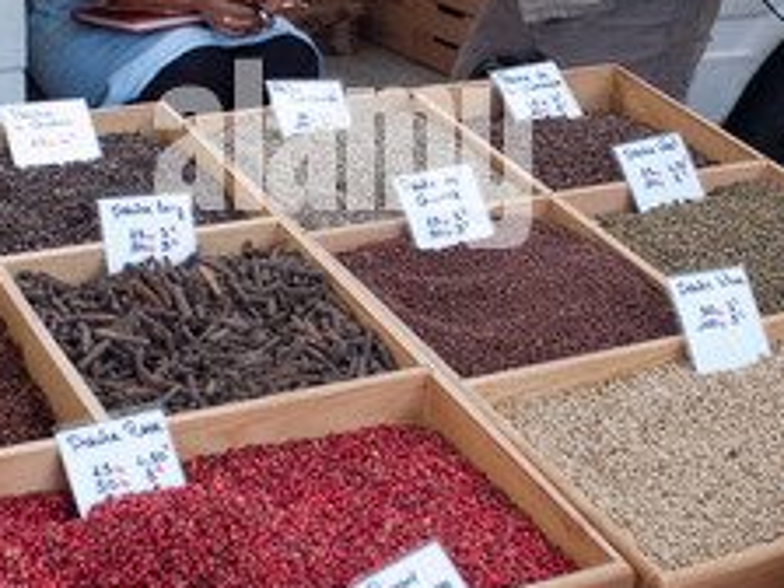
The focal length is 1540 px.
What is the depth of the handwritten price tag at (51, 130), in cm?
285.4
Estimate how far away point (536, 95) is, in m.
3.119
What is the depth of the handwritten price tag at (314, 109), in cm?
294.7
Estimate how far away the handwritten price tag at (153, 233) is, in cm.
247.9
